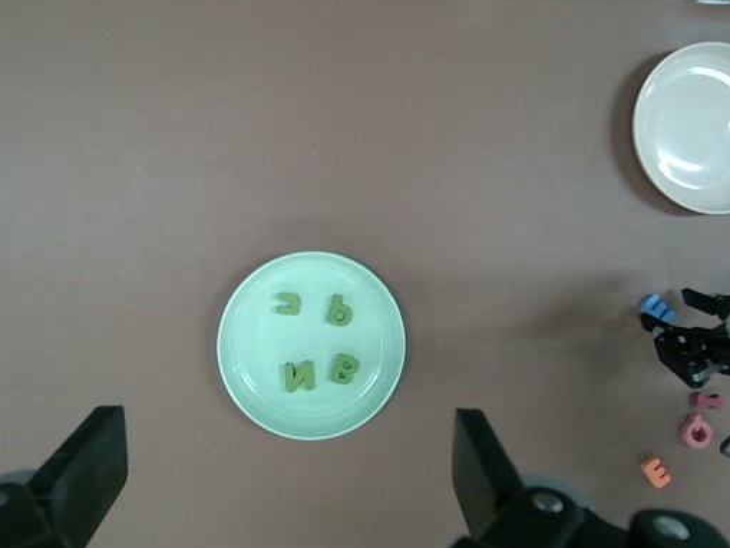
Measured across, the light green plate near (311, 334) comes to 19.9 centimeters.
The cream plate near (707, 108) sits 65.8 centimeters from the camera.
